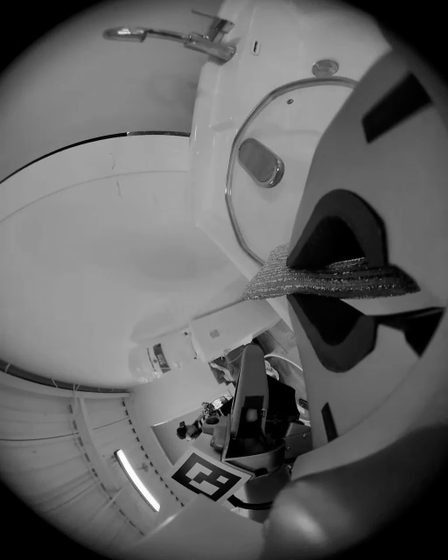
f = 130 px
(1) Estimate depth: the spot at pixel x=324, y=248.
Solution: ~3 inches.
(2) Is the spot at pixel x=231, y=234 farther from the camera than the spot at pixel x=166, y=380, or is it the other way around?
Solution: The spot at pixel x=166, y=380.
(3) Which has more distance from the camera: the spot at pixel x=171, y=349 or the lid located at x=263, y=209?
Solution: The spot at pixel x=171, y=349.
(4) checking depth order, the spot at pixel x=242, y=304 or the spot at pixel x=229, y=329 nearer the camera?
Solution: The spot at pixel x=229, y=329.
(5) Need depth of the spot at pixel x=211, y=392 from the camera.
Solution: ~104 inches.
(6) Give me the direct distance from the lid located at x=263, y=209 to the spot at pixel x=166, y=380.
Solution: ~151 inches.
